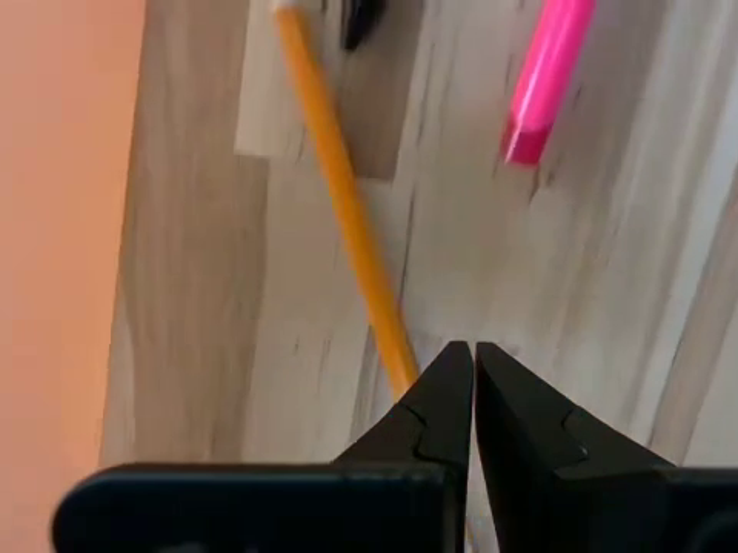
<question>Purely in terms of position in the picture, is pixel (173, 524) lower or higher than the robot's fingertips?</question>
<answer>Lower.</answer>
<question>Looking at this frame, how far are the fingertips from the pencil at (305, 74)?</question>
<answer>8.6 centimeters.</answer>
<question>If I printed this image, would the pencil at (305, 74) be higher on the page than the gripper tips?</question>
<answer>Yes.</answer>
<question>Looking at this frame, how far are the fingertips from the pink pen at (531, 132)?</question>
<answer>6.0 centimeters.</answer>
